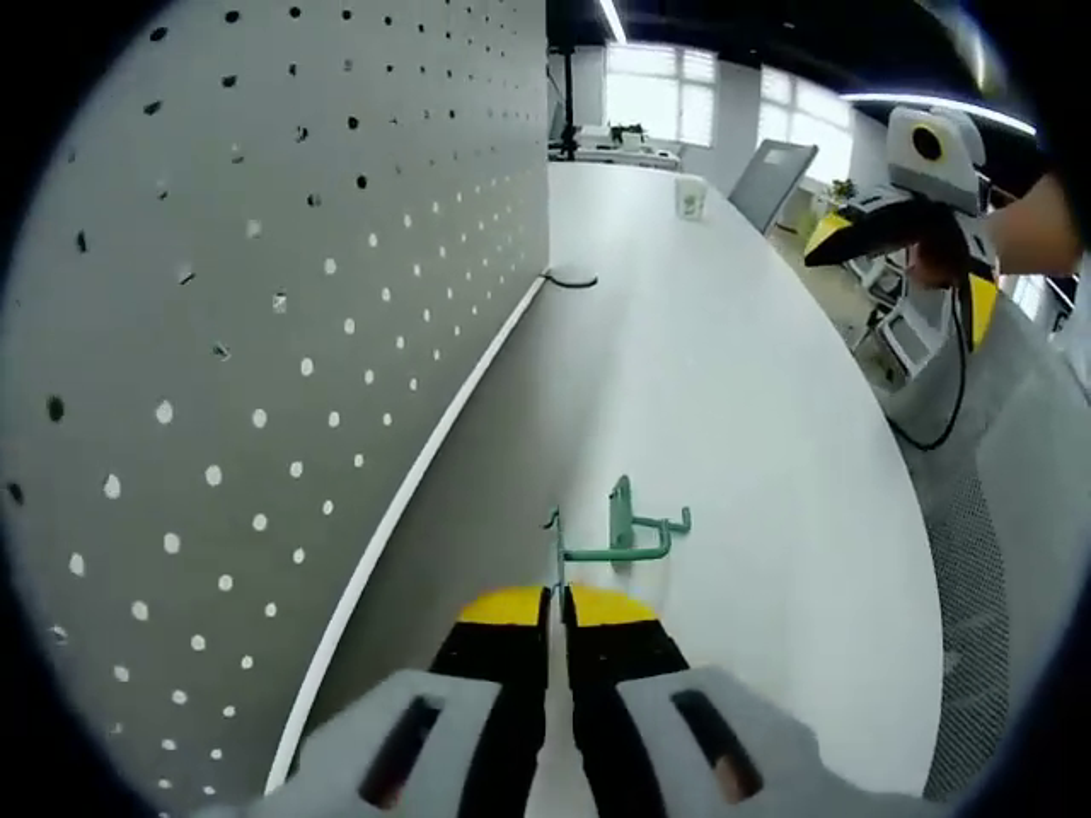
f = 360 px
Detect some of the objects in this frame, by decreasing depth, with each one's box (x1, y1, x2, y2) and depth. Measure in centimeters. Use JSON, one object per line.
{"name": "gray office chair", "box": [728, 140, 818, 233], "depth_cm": 62.4}
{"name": "white paper cup", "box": [675, 174, 707, 222], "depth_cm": 57.7}

